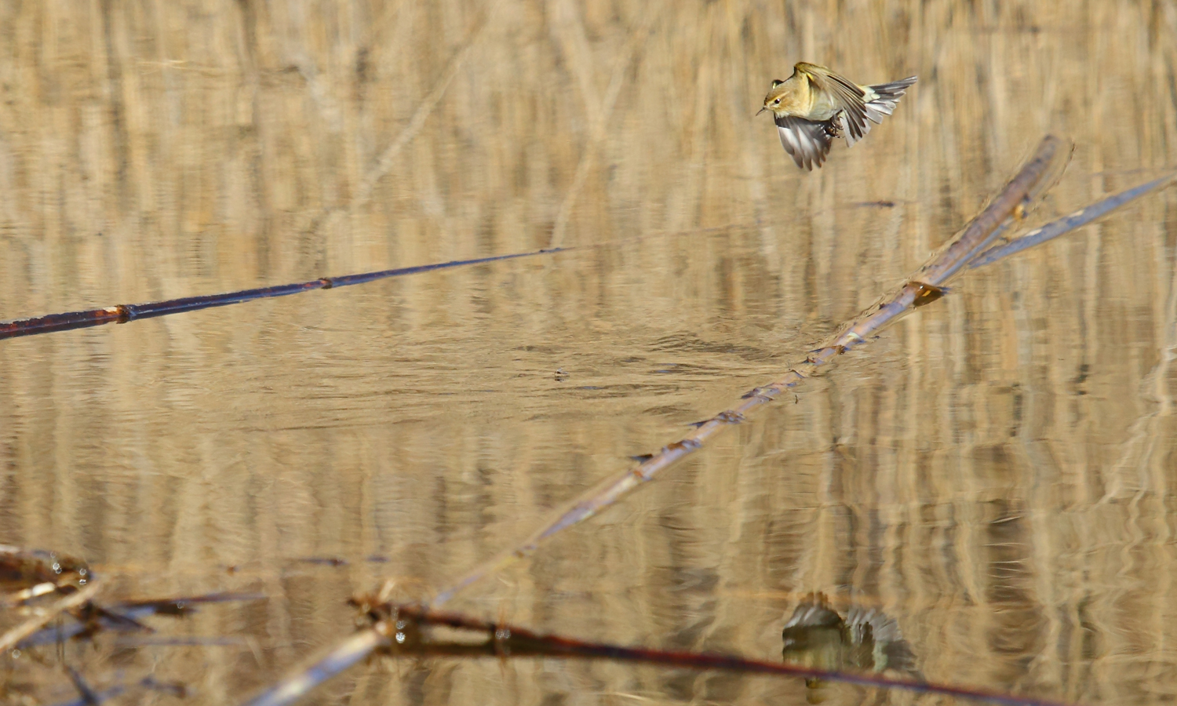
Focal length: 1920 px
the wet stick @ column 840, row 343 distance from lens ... 3.9 ft
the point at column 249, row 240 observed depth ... 4.8 ft
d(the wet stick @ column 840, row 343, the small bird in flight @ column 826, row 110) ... 0.5 ft
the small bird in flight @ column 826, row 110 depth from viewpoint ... 4.1 ft
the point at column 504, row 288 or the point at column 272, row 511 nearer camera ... The point at column 272, row 511
